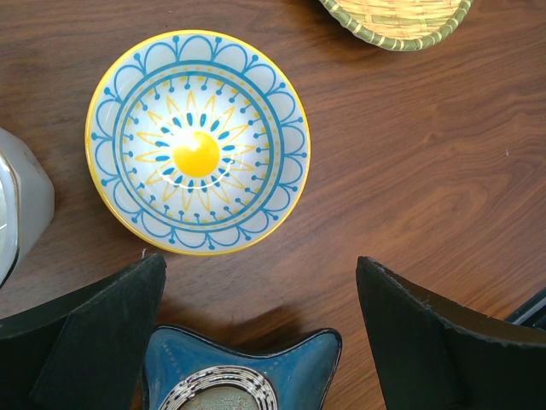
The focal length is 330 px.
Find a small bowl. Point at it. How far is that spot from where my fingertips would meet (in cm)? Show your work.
Where the fingertips would meet: pixel (260, 262), depth: about 14.8 cm
Small bowl: pixel (198, 144), depth: about 22.0 cm
Forward = object depth - fingertip depth = 22.0 - 14.8 = 7.2 cm
Right of the fingertips: about -4.5 cm
Down from the fingertips: about -6.6 cm
Distance = sqrt(forward^2 + right^2 + down^2) = sqrt(7.2^2 + (-4.5)^2 + (-6.6)^2) = 10.8 cm
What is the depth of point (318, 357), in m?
0.248
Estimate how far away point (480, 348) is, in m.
0.060
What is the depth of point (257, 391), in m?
0.256
